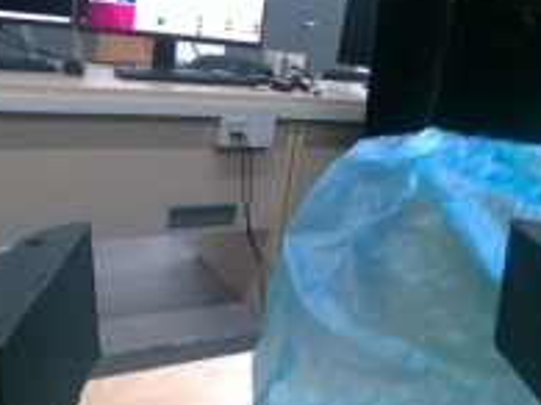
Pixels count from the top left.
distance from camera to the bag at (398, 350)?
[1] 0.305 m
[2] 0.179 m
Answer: [2] 0.179 m
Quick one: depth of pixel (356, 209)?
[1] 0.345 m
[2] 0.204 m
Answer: [2] 0.204 m
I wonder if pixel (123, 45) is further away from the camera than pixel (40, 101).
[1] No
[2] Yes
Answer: [2] Yes
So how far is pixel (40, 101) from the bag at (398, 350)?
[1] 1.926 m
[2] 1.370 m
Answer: [2] 1.370 m
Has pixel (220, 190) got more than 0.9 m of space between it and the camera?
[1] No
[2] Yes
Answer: [2] Yes
